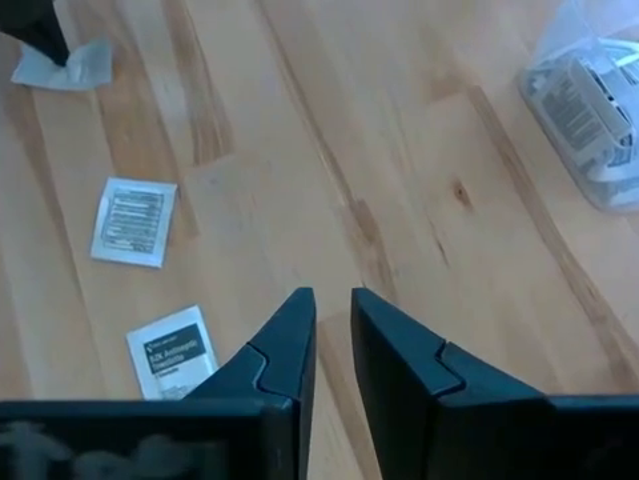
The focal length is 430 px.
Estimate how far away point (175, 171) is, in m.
0.300
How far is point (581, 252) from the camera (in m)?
0.274
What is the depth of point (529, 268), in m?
0.273
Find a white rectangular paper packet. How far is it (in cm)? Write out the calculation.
Location: (173, 358)
Edges: (134, 368), (210, 344)
Size in pixels = sqrt((210 - 134)**2 + (368 - 344)**2) = 80 px
True size ~ 5.0 cm
Distance = focal length * true size / size in pixels = 430 * 5.0 / 80 = 26.9 cm
